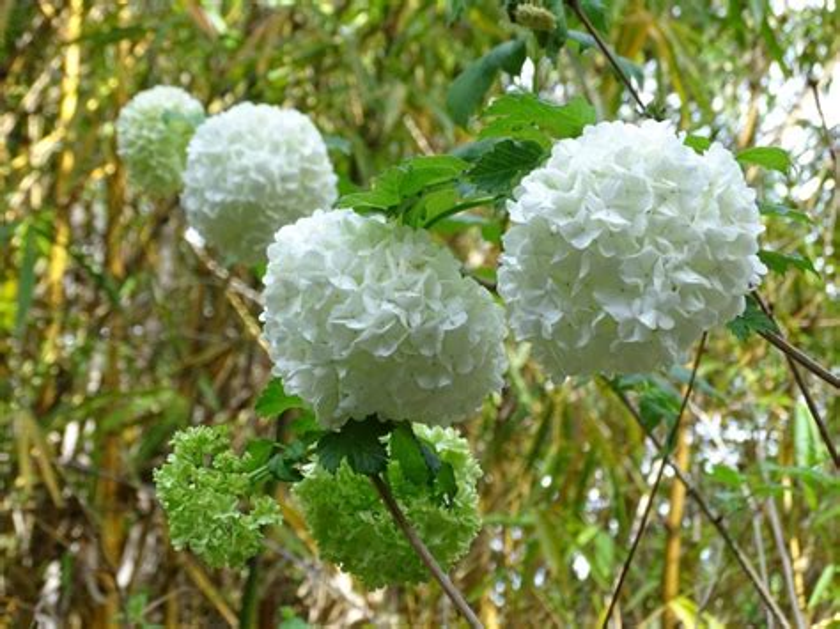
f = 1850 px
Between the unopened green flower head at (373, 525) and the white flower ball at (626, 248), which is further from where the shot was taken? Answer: the unopened green flower head
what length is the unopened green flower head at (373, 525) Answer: 84 millimeters
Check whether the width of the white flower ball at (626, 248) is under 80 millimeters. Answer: no
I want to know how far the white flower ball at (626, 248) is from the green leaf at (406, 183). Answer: 112 millimeters
